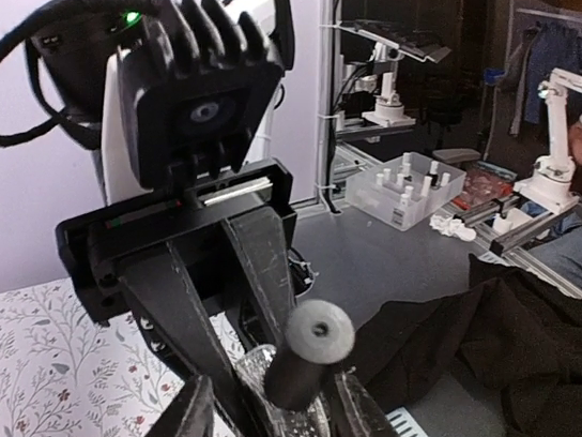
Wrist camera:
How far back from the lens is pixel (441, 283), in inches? 22.9 in
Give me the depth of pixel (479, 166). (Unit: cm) 146.0 cm
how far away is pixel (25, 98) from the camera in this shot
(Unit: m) 0.454 m
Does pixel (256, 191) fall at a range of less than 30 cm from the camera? yes
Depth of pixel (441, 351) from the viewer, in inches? 15.8 in
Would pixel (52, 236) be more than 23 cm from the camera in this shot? yes
